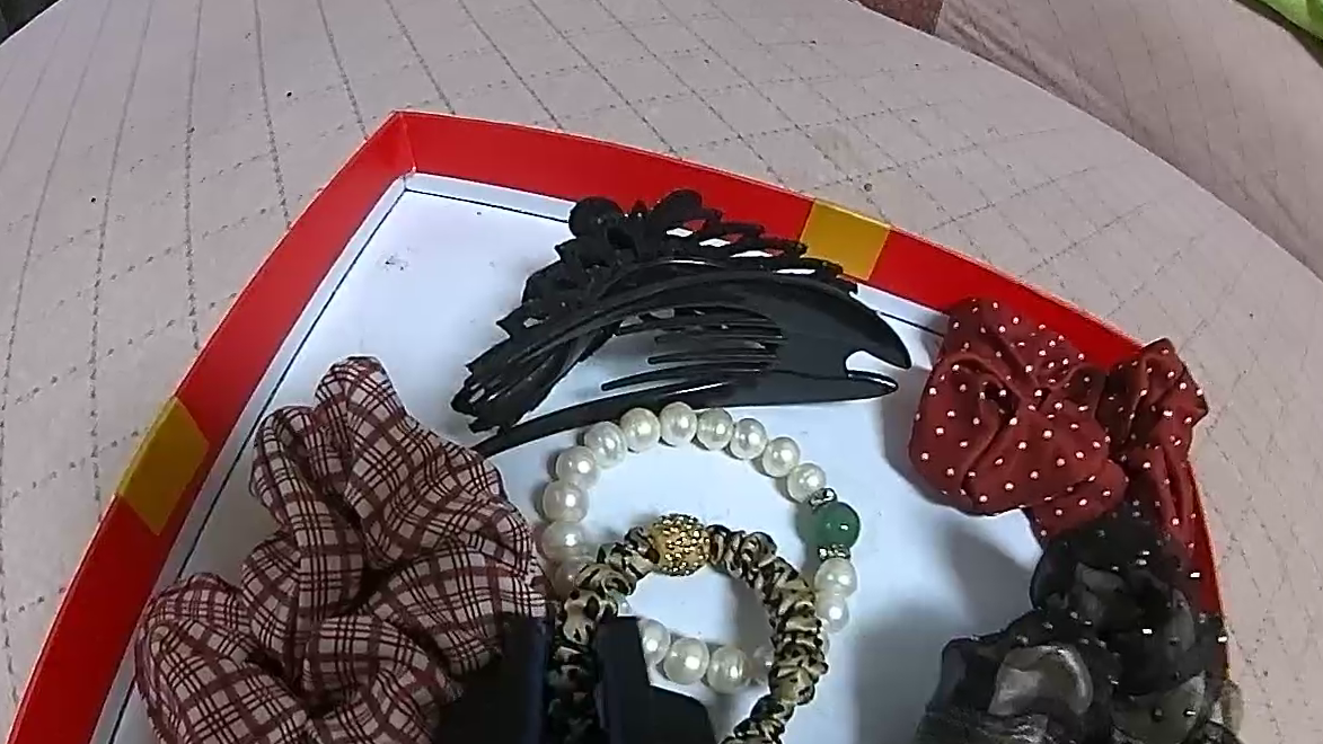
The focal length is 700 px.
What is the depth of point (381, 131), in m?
0.179
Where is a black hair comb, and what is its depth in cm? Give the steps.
Location: (673, 317)
Edges: (655, 205), (684, 399)
Span in the image = √((684 − 655)² + (399 − 205)²) = 196 px
True span ≈ 4.6 cm
Depth = focal length × true span / span in the image = 700 × 4.6 / 196 = 16.4 cm
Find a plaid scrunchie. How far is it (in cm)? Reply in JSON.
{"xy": [358, 565], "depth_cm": 11.2}
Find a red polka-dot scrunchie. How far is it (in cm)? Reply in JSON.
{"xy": [1034, 407], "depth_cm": 15.2}
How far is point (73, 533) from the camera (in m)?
0.141
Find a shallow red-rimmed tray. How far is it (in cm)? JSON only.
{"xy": [177, 430], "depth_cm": 13.0}
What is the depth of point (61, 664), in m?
0.102
